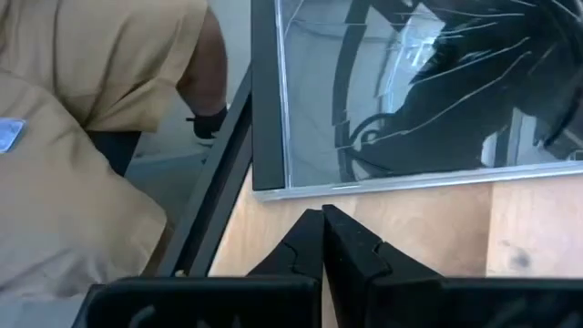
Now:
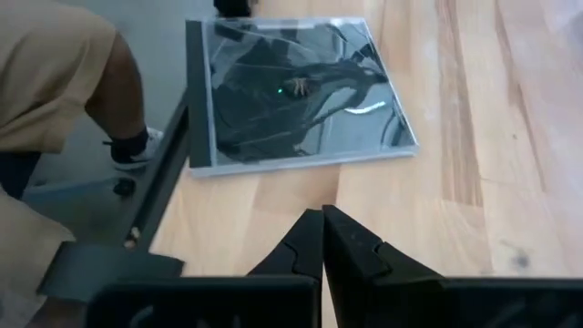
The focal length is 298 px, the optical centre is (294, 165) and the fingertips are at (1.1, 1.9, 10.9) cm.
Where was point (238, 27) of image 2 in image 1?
out of view
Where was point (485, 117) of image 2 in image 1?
out of view
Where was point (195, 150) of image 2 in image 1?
[260, 163]
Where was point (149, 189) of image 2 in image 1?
[204, 201]
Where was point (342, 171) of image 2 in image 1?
[496, 195]
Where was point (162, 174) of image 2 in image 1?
[220, 182]
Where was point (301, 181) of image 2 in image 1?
[428, 208]
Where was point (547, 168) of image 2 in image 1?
out of view
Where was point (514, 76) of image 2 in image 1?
out of view
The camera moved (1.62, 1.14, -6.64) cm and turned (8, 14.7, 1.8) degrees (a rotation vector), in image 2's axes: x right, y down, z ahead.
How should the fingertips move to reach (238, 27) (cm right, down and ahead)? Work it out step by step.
Same point in image 1: out of view, so can't triangulate
Depth: about 23.5 cm
Right of the camera = (x - centre x) * depth / focal length = (238 - 294) * 23.5 / 298 = -4.4 cm
Down from the camera = (y - centre y) * depth / focal length = (27 - 165) * 23.5 / 298 = -10.9 cm
Offset = (right, down, depth) - fingertips = (-4.4, -10.9, 23.5) - (1.1, 1.9, 10.9) = (-5.5, -12.8, 12.6) cm
Between the fingers? no
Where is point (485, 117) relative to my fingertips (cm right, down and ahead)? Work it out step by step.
Same point in image 1: out of view, so can't triangulate
Depth: about 22.3 cm
Right of the camera: about 14.4 cm
Down from the camera: about -3.7 cm
Offset = (right, down, depth) - fingertips = (14.4, -3.7, 22.3) - (1.1, 1.9, 10.9) = (13.3, -5.6, 11.4) cm
Between the fingers? no
